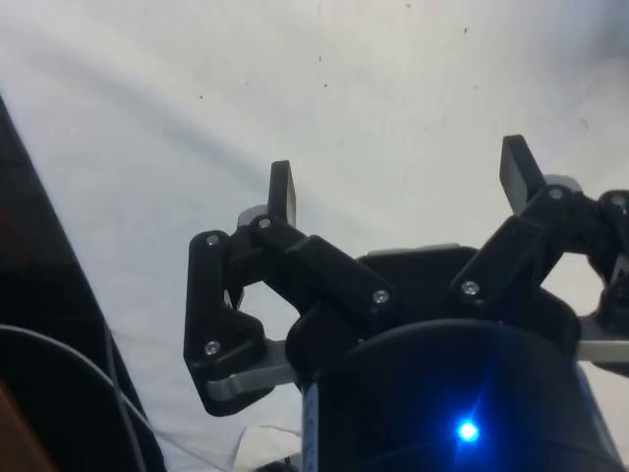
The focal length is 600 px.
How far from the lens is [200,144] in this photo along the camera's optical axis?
588mm

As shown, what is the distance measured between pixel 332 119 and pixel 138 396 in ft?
1.66

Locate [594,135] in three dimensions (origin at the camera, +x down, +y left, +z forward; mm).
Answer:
(-108, -270, 587)

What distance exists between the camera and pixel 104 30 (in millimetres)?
517

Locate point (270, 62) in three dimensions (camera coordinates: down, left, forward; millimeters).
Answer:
(-165, 41, 537)

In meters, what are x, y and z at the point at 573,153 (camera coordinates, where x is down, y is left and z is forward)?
(-0.092, -0.256, 0.600)

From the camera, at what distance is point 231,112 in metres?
0.57

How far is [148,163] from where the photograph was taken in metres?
0.60

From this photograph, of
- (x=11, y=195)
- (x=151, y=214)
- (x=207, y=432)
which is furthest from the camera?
(x=11, y=195)

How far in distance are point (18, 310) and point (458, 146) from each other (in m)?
1.43

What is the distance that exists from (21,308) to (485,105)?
4.785 ft

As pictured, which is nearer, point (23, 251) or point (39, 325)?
point (23, 251)

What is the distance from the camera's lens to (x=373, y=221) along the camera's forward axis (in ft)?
2.14

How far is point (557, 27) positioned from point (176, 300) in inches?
19.67

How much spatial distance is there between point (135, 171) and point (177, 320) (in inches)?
8.59

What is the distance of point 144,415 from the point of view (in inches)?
34.63

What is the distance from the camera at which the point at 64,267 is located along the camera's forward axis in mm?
1532

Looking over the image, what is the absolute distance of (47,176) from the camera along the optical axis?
1.997 ft

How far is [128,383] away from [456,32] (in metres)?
0.61

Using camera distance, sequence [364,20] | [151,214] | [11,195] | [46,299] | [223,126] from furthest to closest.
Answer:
[46,299], [11,195], [151,214], [223,126], [364,20]

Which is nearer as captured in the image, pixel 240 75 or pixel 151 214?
pixel 240 75

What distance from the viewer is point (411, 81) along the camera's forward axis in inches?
21.66

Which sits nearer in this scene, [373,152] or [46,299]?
[373,152]
